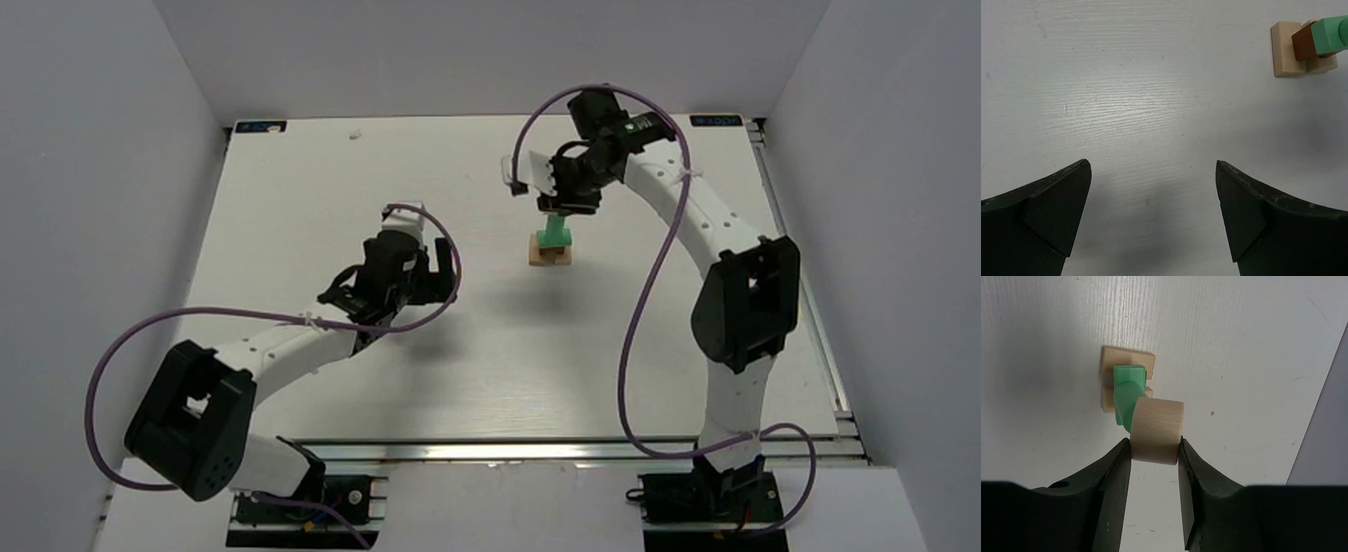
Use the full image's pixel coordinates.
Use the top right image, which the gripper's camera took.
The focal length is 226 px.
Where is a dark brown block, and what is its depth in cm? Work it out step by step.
Pixel: (1303, 44)
Opposite edges: (1303, 25), (1309, 59)
Apparent span = √((1309 - 1303)² + (59 - 25)²) = 35 px
Physical span ≈ 3.6 cm
Depth = focal length × physical span / apparent span = 226 × 3.6 / 35 = 23.2 cm
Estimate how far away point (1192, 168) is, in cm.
23.8
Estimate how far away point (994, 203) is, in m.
0.076
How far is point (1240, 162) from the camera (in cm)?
24.9
